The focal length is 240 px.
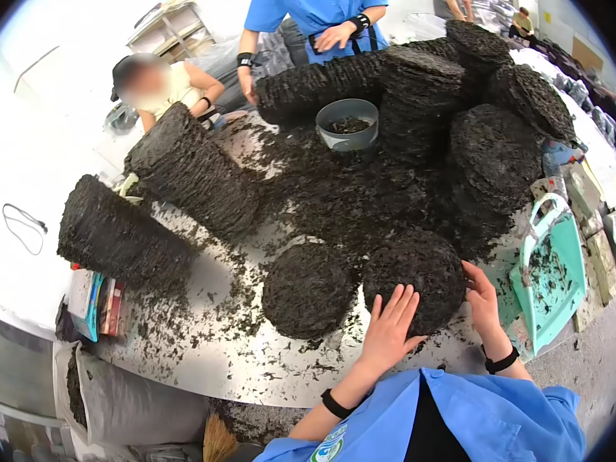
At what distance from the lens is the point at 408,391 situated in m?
0.249

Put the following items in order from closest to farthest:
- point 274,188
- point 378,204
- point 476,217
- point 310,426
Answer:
point 310,426
point 476,217
point 378,204
point 274,188

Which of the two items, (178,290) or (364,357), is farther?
(178,290)

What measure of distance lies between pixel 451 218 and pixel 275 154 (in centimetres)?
61.6

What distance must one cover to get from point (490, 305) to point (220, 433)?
1.493 m

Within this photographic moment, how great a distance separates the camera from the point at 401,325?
363mm

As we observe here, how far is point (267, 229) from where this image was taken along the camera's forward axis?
0.685 m

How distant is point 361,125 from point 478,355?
780mm

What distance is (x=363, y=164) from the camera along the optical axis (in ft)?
2.165

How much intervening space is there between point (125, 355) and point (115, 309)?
21.9cm

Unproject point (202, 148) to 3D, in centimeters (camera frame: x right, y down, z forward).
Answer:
(-23.8, -19.0, 48.0)

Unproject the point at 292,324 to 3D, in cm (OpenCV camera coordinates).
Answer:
(-3.2, 19.5, 46.9)

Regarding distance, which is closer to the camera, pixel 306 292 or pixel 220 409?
pixel 306 292

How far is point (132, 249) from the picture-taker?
1.833ft

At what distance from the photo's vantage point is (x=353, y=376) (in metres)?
0.343

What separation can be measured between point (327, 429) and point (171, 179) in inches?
22.74

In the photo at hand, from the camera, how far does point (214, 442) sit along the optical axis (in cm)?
87.4

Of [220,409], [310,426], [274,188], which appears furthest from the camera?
[220,409]

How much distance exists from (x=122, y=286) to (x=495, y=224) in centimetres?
132.6

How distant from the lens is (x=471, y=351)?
1.231 feet

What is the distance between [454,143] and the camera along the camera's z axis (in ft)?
1.266

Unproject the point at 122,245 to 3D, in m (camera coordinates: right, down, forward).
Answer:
(-0.530, 0.036, 0.528)

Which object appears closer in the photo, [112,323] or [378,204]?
[378,204]
